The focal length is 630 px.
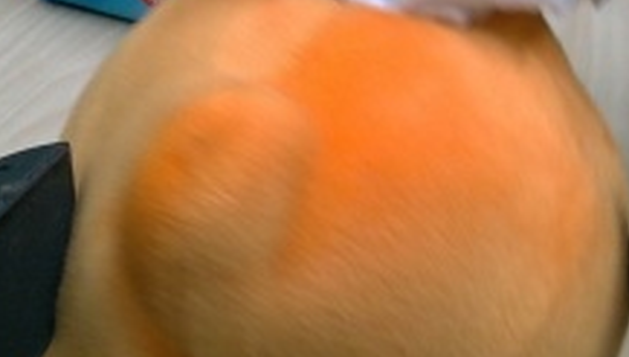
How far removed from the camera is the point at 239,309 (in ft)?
0.26

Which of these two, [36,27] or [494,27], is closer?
[494,27]

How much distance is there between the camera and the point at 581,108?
9.3 centimetres

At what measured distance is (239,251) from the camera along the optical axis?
0.08 m

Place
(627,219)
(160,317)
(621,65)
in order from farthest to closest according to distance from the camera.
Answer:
(621,65)
(627,219)
(160,317)

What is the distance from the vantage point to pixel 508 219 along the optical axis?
0.08 metres

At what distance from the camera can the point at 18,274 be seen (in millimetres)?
72

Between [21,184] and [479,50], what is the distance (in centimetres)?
6.5

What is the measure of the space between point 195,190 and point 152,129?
13 mm

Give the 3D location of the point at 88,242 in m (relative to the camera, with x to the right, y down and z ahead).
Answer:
(-0.029, 0.008, 0.081)

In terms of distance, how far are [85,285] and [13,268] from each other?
0.035ft

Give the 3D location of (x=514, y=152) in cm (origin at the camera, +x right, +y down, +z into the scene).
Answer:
(2.7, -0.4, 8.7)

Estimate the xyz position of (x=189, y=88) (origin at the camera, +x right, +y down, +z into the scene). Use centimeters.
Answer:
(-1.7, -1.3, 8.7)

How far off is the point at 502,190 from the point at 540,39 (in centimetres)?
3.4

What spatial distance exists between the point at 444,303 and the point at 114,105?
5.7 cm

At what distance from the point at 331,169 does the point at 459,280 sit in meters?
0.02

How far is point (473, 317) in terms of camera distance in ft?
0.27

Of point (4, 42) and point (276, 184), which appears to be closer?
point (276, 184)

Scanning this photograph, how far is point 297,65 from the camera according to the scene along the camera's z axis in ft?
0.28

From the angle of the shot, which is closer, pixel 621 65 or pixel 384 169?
pixel 384 169

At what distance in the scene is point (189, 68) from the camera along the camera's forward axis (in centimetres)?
9.0

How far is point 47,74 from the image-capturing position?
26.4cm

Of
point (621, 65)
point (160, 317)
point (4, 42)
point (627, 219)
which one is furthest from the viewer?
point (621, 65)
